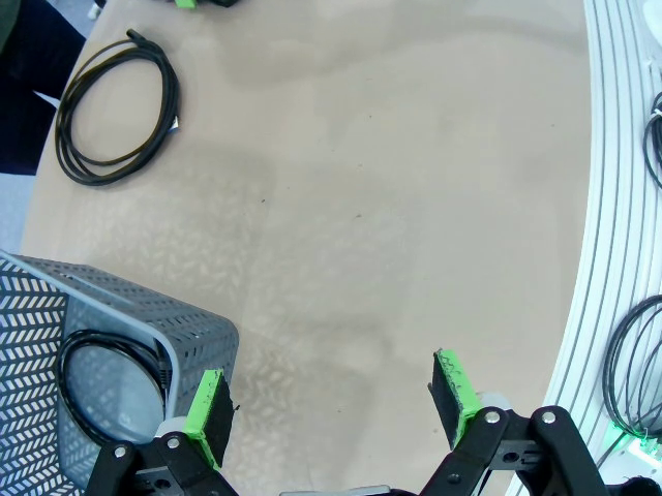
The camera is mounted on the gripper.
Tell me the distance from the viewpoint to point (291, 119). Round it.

32 centimetres.

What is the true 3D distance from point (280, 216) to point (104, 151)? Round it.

21 centimetres.

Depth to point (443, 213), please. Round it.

30 centimetres.

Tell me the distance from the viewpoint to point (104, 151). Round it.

34 centimetres.

